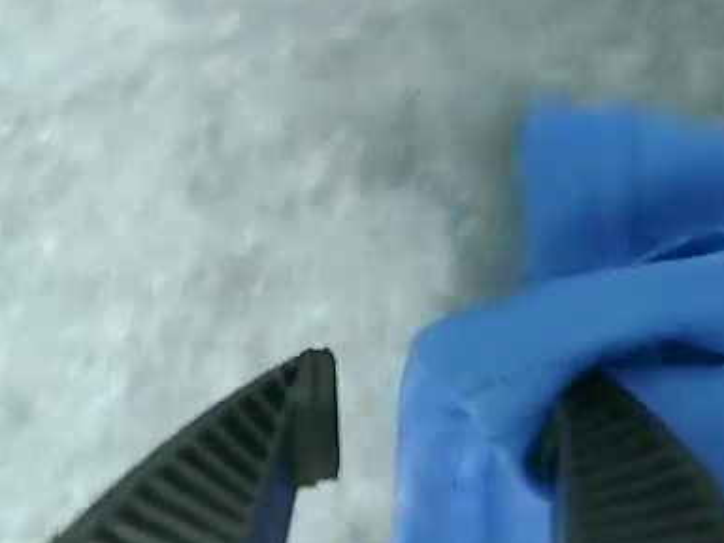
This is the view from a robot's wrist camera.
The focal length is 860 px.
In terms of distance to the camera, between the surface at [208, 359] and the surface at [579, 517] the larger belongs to the surface at [208, 359].
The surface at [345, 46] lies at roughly 13.6 cm from the camera.
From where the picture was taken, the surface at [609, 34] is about 13.7 cm away.
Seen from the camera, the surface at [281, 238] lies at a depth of 15.0 cm.
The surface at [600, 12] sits 13.5 cm from the camera.
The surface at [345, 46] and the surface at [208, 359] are 6.3 cm apart.
